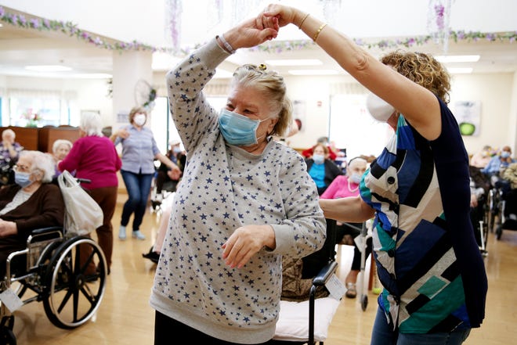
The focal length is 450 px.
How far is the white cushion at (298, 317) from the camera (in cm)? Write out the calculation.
Edge pixels: (273, 339), (339, 302)
True span ≈ 35.4 cm
Apparent span = √((339 - 273)² + (339 - 302)²) = 76 px
Distance = focal length × true span / apparent span = 450 × 35.4 / 76 = 209.6 cm
